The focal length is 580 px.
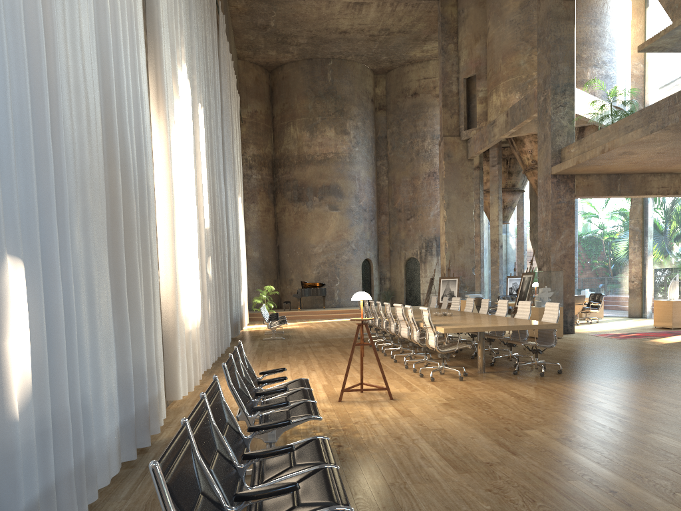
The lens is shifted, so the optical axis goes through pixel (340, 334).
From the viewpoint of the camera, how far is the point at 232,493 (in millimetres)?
2659

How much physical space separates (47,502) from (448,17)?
2178 cm

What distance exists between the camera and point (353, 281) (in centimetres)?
2736

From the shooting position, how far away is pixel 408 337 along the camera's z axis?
972 centimetres

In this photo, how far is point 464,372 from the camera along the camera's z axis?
8436 millimetres

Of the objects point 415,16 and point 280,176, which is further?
point 280,176

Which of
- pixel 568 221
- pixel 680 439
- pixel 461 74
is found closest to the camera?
pixel 680 439

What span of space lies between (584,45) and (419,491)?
1701cm

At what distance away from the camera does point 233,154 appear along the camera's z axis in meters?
17.6

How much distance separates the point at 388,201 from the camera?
29.0 metres

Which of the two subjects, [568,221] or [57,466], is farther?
[568,221]

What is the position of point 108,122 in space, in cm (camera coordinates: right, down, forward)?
(-167, -153, 422)

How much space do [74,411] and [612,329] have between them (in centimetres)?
1490

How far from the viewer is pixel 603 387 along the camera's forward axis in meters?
7.25

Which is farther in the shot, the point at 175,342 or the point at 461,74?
the point at 461,74

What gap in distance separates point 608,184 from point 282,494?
46.6 feet

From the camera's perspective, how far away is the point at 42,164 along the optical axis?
9.78 ft

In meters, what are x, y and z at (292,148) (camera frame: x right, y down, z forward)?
(-2.19, -8.56, 26.95)

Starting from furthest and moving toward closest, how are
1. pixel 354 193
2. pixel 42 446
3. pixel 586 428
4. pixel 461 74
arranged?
1. pixel 354 193
2. pixel 461 74
3. pixel 586 428
4. pixel 42 446

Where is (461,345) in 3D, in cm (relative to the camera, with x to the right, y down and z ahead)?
(170, 16, 819)

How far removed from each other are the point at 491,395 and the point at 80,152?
202 inches

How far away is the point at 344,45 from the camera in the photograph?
982 inches

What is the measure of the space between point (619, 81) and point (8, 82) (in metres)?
18.6
